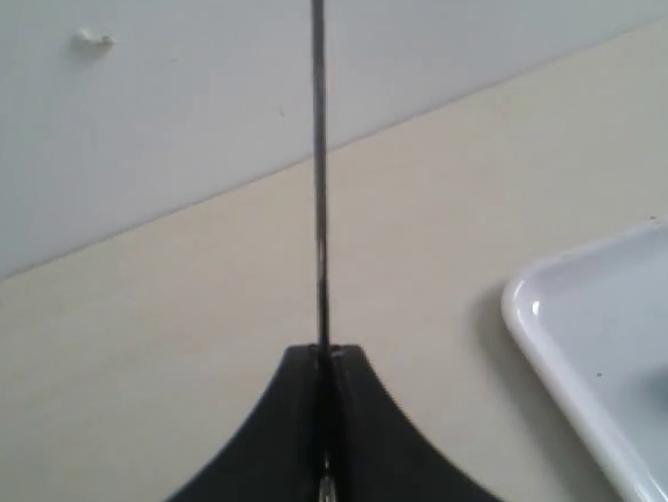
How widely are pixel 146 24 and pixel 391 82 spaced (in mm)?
161

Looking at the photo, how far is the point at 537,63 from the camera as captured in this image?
1.376 ft

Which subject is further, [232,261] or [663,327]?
[232,261]

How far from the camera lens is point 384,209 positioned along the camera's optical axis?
34.7 centimetres

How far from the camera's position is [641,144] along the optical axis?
0.357 m

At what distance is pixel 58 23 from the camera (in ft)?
0.876

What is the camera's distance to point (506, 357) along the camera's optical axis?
10.79 inches

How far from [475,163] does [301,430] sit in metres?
0.308

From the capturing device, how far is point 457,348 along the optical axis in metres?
0.280

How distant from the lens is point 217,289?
1.059ft

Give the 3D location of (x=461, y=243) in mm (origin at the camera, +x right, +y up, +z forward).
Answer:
(72, 4, 323)

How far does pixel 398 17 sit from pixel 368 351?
0.654 feet

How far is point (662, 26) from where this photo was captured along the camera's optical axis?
0.436m

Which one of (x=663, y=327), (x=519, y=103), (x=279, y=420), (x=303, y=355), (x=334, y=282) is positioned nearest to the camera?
(x=279, y=420)

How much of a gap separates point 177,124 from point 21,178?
3.58 inches

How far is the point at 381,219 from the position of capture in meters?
0.343

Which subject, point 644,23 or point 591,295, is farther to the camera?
point 644,23

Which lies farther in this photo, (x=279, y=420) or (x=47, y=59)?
(x=47, y=59)

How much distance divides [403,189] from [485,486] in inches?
7.10

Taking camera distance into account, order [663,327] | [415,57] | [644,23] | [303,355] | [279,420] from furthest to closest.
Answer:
[644,23] > [415,57] > [663,327] > [303,355] > [279,420]

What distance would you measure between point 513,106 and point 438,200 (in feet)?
0.345

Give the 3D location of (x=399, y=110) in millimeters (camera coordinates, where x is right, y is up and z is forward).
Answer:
(45, 98, 395)

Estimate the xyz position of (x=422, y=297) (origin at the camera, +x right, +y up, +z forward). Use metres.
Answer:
(0.046, -0.025, 0.302)
